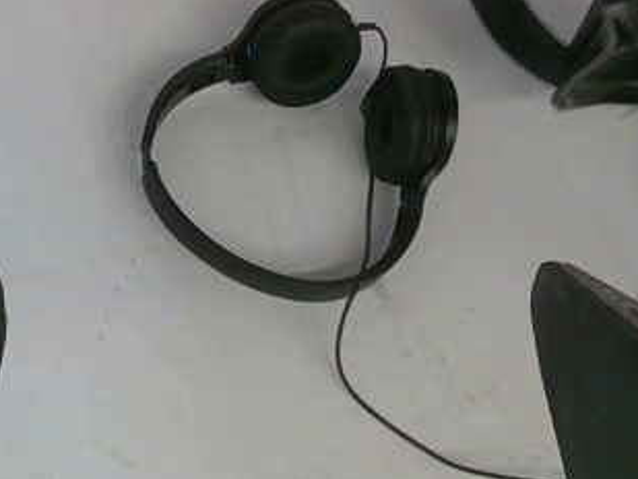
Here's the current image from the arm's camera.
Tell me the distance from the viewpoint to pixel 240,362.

46.1 centimetres

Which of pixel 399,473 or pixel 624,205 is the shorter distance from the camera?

Pixel 399,473

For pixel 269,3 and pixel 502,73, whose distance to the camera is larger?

Pixel 502,73

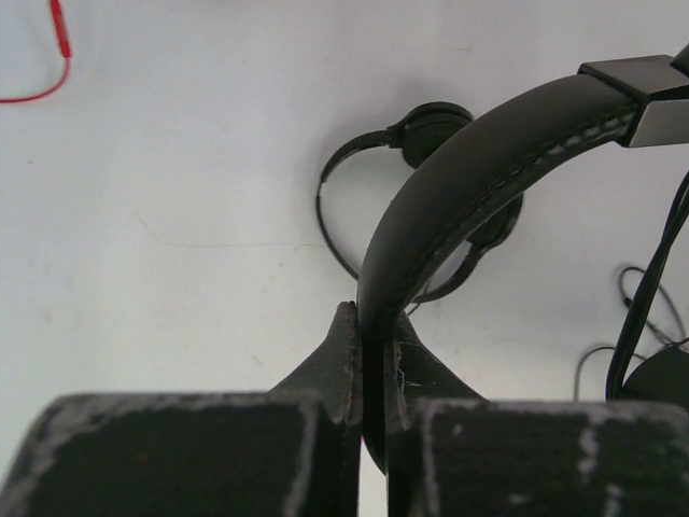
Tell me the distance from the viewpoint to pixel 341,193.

43.4 centimetres

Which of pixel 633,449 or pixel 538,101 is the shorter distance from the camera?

Pixel 633,449

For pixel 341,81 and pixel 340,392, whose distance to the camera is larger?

Pixel 341,81

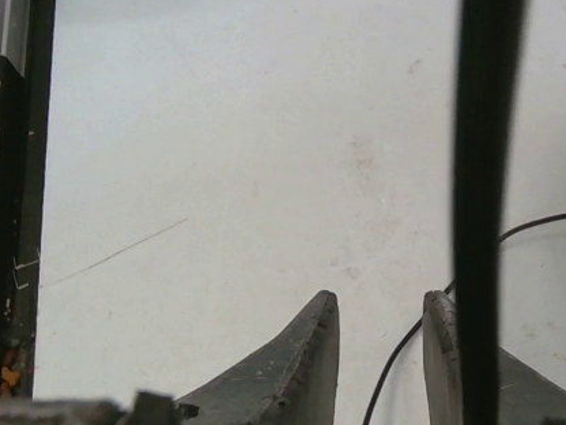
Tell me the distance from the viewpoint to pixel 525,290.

26.2 centimetres

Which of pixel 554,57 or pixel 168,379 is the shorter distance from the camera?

Pixel 168,379

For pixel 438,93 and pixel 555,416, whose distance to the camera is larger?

Pixel 438,93

